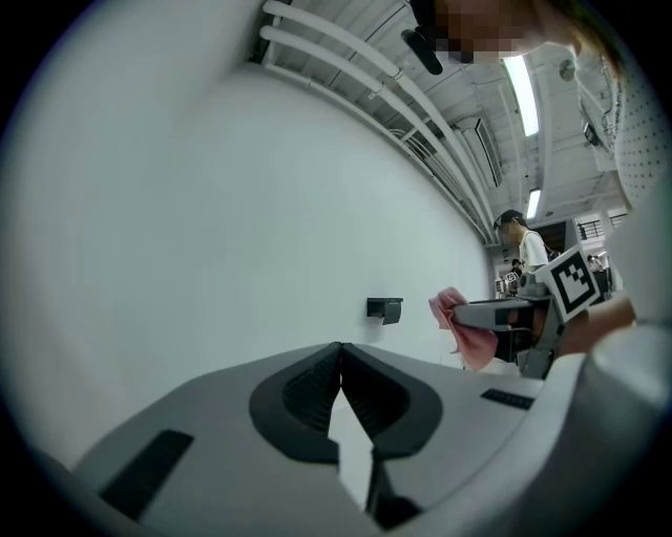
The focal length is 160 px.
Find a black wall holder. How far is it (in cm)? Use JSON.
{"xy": [385, 309], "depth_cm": 73.4}
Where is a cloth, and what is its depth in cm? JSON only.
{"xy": [462, 328], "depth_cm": 16.6}
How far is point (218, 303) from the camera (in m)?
0.460
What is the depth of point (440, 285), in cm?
132.5
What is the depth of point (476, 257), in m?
2.403
